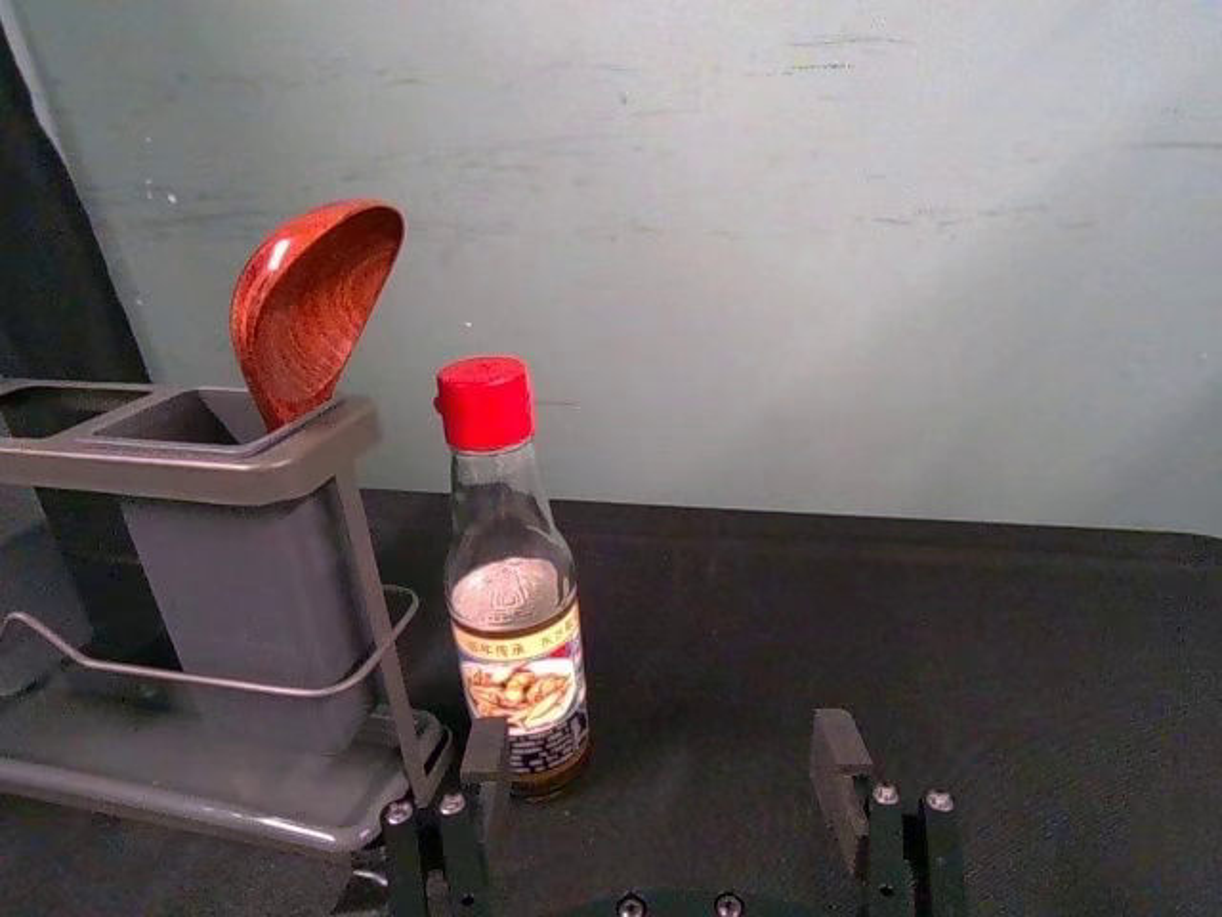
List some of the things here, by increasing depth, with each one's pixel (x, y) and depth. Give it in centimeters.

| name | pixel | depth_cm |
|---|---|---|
| gray utensil holder | [239, 530] | 22.9 |
| glass sauce bottle | [510, 581] | 27.6 |

